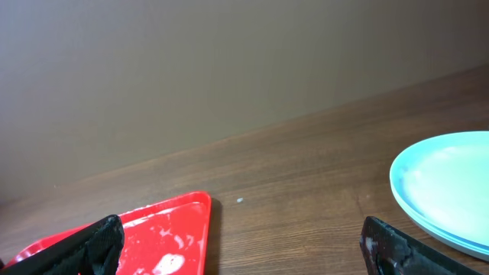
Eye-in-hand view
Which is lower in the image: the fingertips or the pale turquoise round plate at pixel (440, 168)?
In the image, the fingertips appear lower than the pale turquoise round plate at pixel (440, 168).
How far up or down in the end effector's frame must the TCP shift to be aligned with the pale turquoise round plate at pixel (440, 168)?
It's 10.2cm down in the gripper's frame.
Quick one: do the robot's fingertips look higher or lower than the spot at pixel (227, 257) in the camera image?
The robot's fingertips are higher in the camera image.
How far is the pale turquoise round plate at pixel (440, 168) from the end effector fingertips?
Close to 34.9cm.
